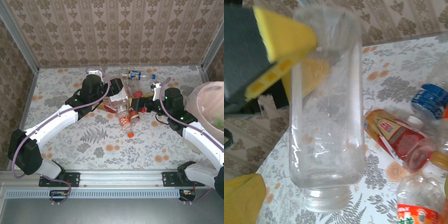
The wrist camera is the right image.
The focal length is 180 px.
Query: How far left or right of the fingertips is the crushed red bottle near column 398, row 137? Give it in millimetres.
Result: right by 79 mm
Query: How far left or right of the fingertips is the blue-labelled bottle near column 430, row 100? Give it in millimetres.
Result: right by 143 mm
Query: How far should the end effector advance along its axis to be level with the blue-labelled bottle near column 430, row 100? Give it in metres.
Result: 0.236 m
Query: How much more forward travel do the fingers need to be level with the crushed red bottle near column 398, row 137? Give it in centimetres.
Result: 19.6 cm
